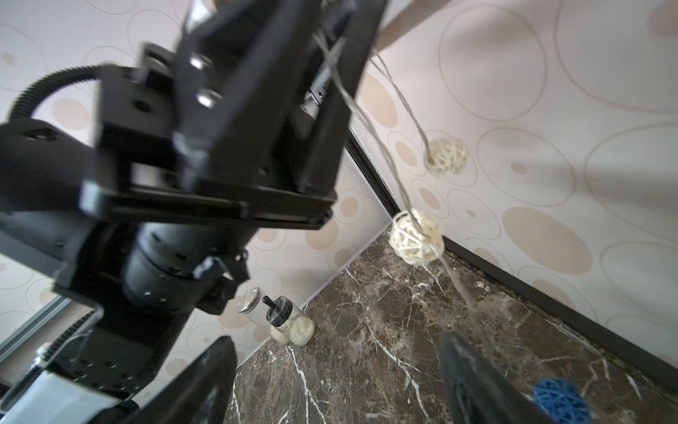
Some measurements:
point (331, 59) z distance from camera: 8.7 centimetres
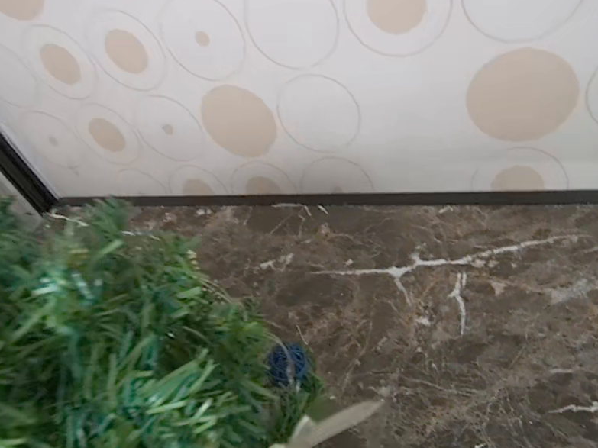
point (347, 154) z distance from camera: 66.1 centimetres
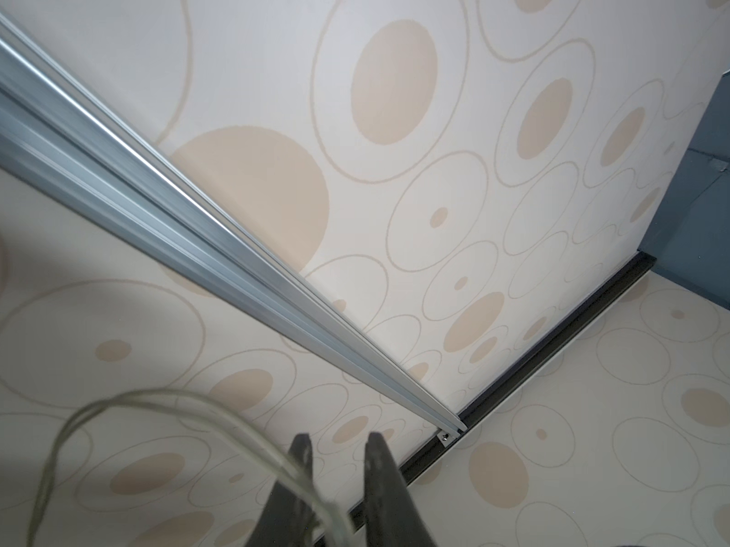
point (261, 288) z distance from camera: 16.4 centimetres
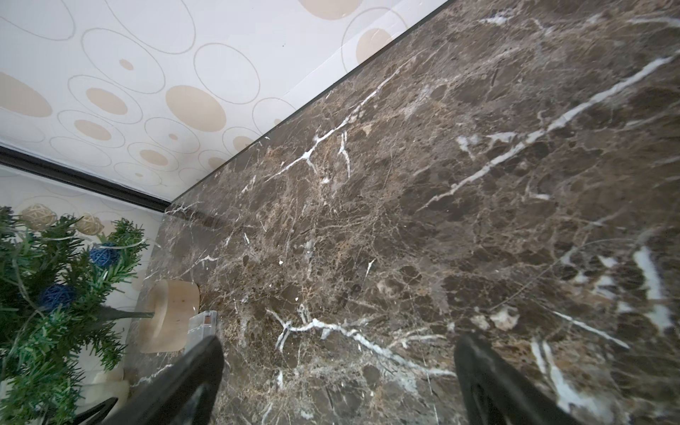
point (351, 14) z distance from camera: 32.7 centimetres
